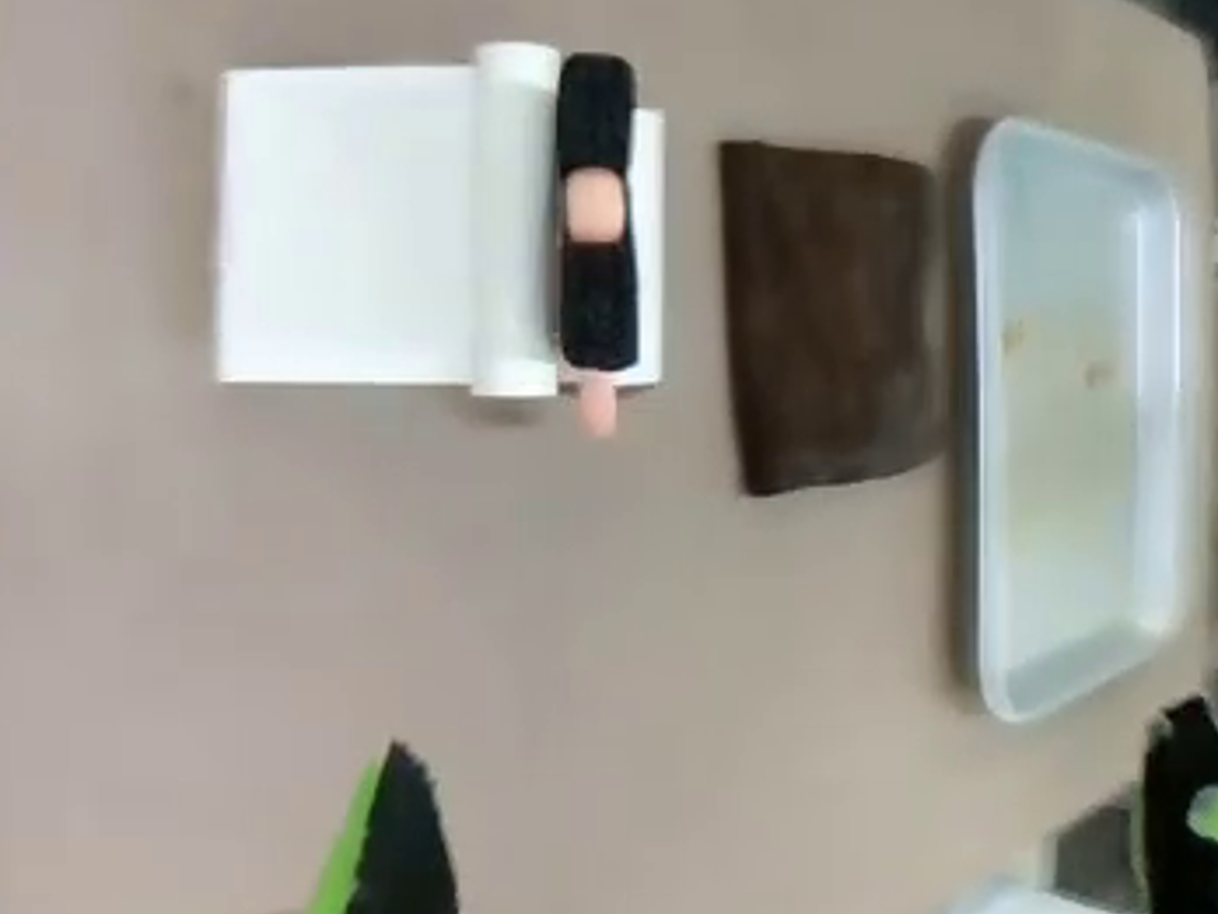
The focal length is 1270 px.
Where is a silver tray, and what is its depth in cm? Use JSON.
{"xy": [1083, 534], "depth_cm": 81.9}
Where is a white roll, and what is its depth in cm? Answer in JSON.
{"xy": [516, 71], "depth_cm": 37.4}
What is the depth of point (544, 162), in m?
0.38
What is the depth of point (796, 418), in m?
0.59
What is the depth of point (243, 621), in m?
0.40
